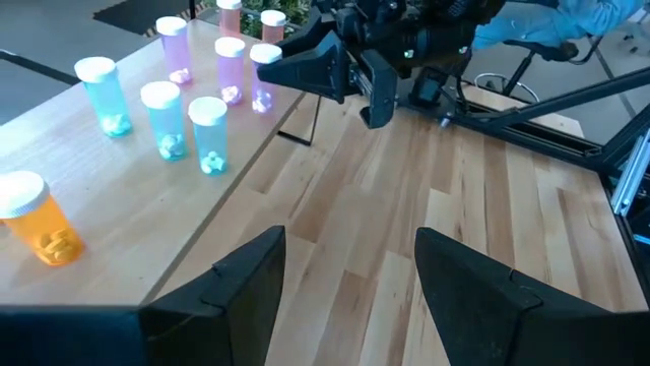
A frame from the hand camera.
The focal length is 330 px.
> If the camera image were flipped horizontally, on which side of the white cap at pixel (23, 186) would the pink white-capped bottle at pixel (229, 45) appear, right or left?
Left
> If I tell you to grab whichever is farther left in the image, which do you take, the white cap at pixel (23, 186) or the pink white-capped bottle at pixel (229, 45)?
The white cap
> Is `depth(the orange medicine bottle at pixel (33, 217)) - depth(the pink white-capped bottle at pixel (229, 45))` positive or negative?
Negative
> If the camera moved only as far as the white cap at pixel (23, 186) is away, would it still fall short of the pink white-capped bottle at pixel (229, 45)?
Yes
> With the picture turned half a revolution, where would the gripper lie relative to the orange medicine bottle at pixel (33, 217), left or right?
Left
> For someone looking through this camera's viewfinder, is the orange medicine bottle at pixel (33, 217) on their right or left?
Left
